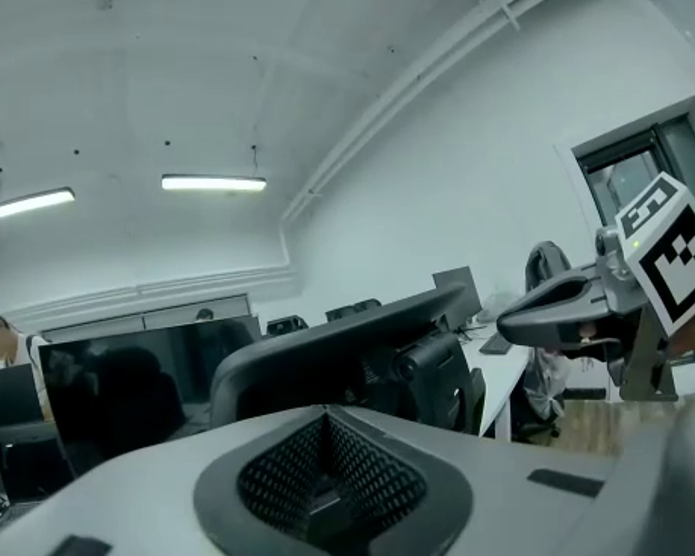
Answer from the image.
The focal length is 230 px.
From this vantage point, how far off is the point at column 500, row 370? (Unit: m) 0.851
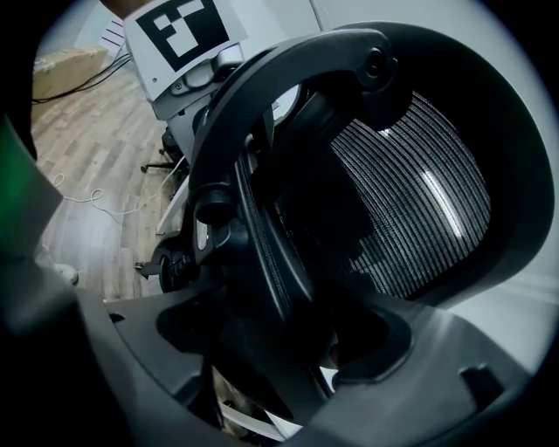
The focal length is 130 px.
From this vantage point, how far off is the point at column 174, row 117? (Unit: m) 0.099
